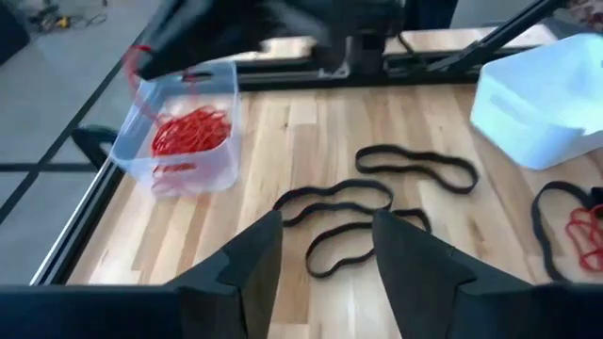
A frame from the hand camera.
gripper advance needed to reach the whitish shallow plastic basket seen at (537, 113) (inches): 9
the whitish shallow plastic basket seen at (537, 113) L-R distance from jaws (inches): 10 right
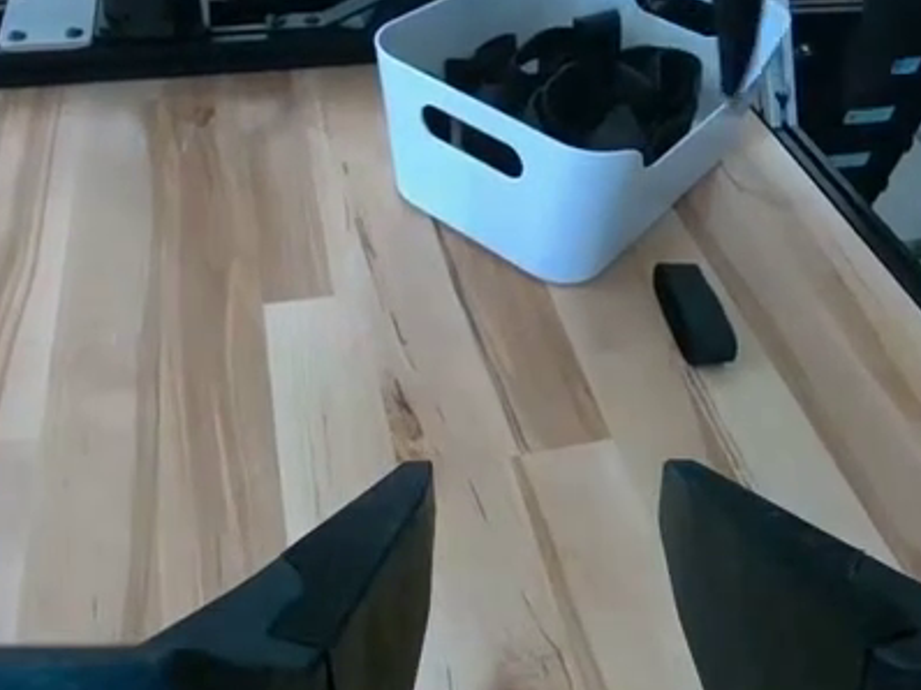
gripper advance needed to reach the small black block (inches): 9
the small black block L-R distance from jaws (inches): 3 right
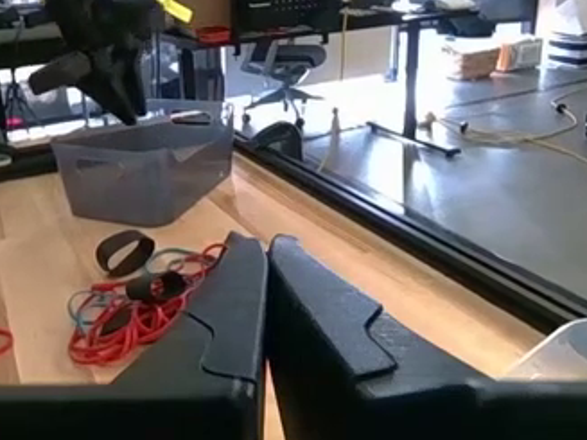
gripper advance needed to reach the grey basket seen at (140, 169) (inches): 16
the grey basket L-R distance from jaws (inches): 3 left
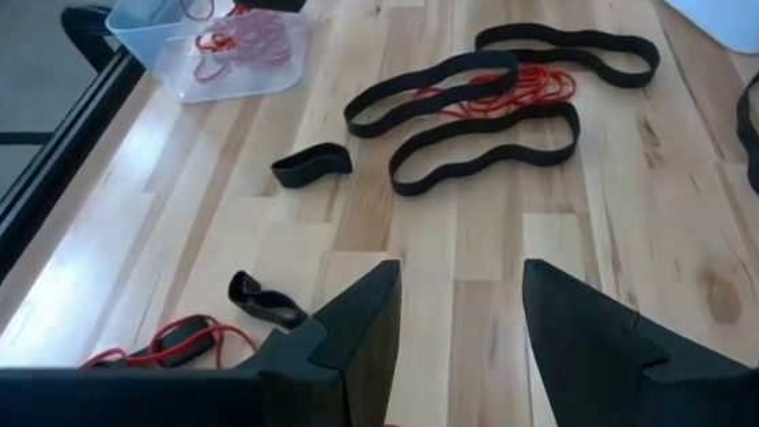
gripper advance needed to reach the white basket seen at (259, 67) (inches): 11
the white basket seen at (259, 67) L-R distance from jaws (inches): 6 left
